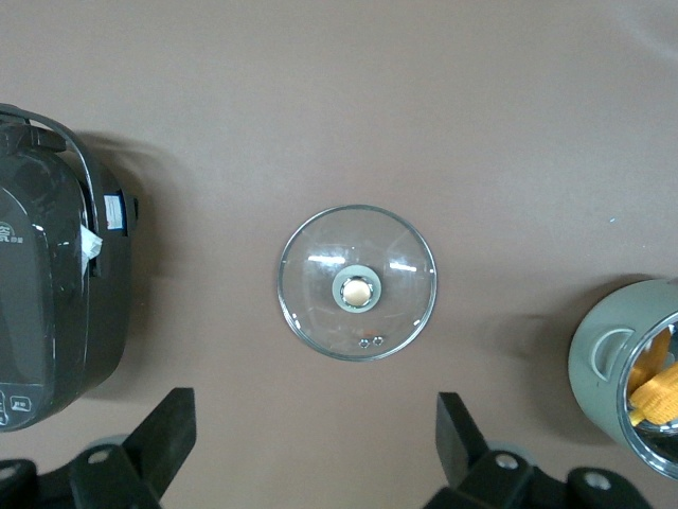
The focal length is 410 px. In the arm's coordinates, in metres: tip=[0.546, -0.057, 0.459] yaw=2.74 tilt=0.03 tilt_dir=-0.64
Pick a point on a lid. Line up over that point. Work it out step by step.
Lid: pixel (356, 273)
Going straight down, the gripper lands at: (345, 279)
Error right in the image: about 0.015 m
Error up in the image: about 0.008 m
Image right, in the arm's axes = (cos(yaw), sin(yaw)) = (cos(2.74), sin(2.74)) = (-0.920, 0.391)
Image up, in the arm's axes = (-sin(yaw), cos(yaw)) = (-0.391, -0.920)
Move = error right * image right + error up * image up = 0.015 * (-0.920, 0.391) + 0.008 * (-0.391, -0.920) = (-0.017, -0.001) m
Goal = tip + move = (0.546, -0.057) + (-0.017, -0.001) = (0.529, -0.058) m
Length of the move = sqrt((-0.017)^2 + (-0.001)^2) = 0.017 m
Lined up before moving (within 0.02 m)? 0.017 < 0.02, so yes
